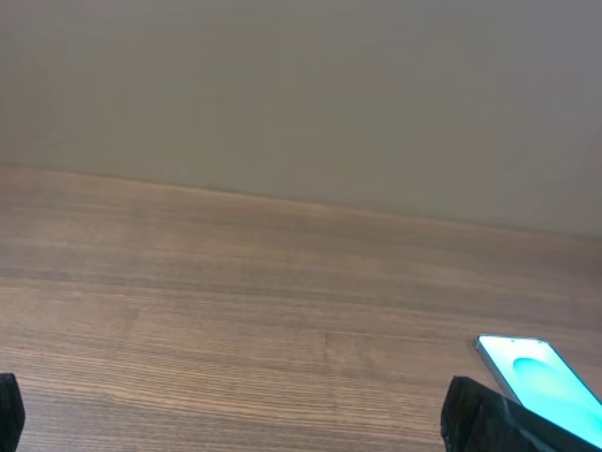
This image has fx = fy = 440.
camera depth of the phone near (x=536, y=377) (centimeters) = 35.2
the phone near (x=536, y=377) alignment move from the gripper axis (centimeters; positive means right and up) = [24.3, -18.1]
